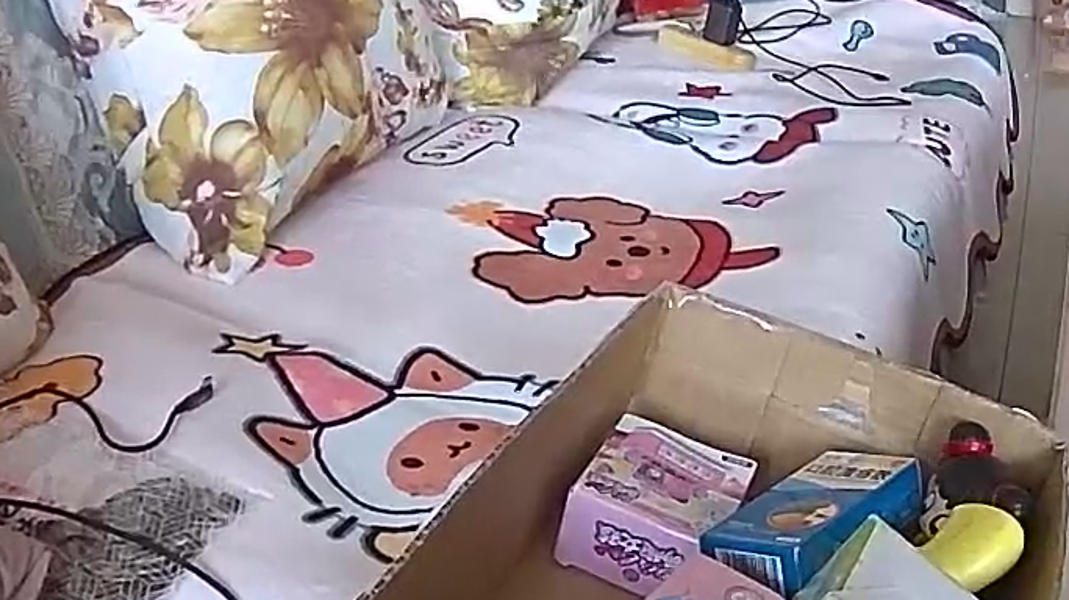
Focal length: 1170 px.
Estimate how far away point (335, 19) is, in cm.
104.8
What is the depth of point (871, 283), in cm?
85.2
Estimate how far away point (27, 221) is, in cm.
90.1
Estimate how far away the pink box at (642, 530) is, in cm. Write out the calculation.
Real size ≈ 5.6 cm
Edge pixels: (619, 587), (681, 437)
Size in the image = √((681 − 619)² + (587 − 437)²) = 162 px
Depth = focal length × real size / size in the image = 1170 × 5.6 / 162 = 40.4 cm
